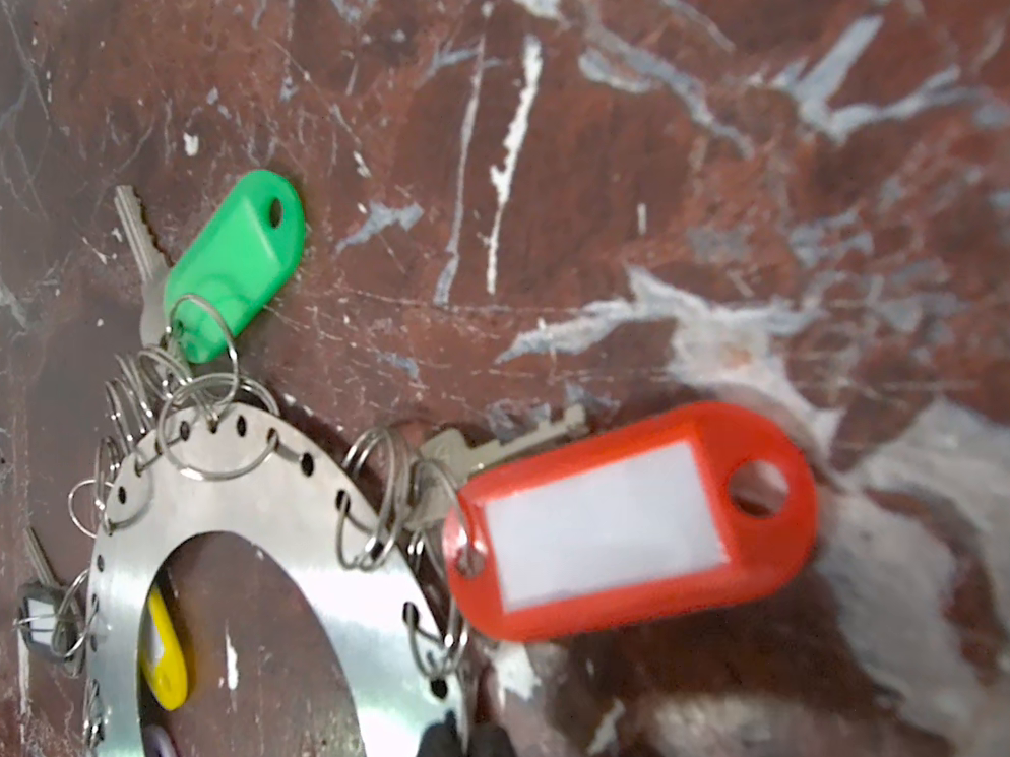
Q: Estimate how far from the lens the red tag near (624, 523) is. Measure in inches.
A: 3.4 inches
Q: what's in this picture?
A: a curved metal key holder with rings, keys and colored plastic tags, lying on a reddish-brown marbled surface.
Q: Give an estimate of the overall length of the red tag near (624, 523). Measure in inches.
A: 1.9 inches
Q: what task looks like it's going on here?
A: it looks like a gripper is handling or reaching for a ring of tagged keys.
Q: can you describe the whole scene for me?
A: a flat silver metal ring with holes around its edge sits on a reddish-brown marbled surface with white and grey veins. small wire rings are threaded through the holes, and some of them hold keys and plastic tags in green, red, yellow and black. the red tag has a blank white label, and dark tips show at the bottom edge.
